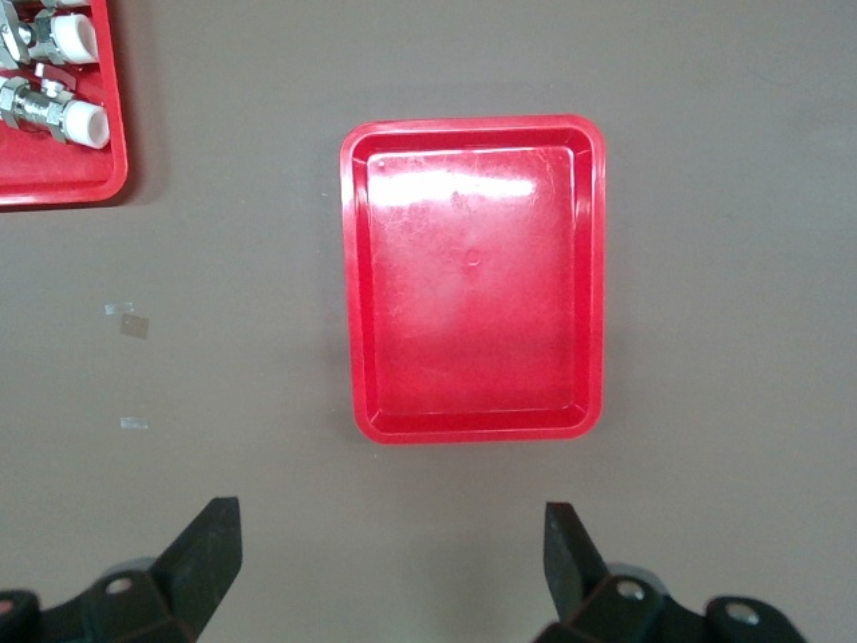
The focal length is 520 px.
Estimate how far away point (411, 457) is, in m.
0.594
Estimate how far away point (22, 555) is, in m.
0.615
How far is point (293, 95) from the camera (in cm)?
53.4
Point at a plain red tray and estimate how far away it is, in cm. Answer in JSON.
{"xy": [472, 277], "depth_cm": 56.0}
